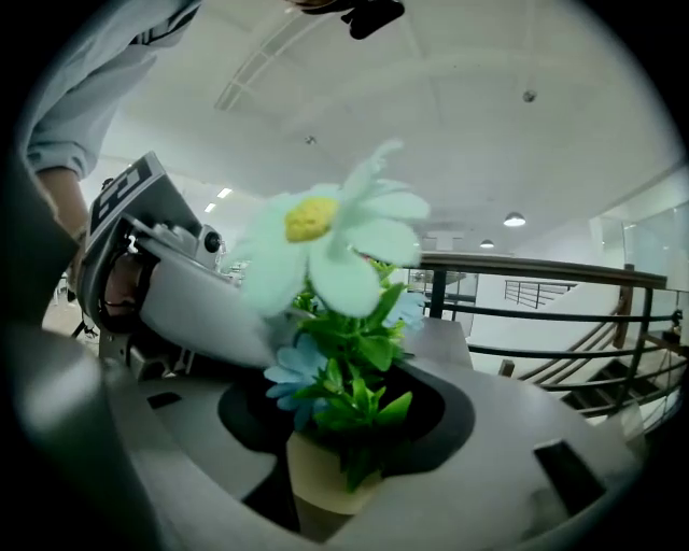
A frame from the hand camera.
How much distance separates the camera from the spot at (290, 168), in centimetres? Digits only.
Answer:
289.1
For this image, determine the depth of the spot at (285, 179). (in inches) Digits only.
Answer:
116.5
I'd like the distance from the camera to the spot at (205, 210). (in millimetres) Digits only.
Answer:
4891
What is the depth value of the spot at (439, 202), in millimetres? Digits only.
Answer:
4353
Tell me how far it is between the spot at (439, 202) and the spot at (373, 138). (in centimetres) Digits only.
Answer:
297.7
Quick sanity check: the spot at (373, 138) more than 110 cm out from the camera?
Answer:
Yep.
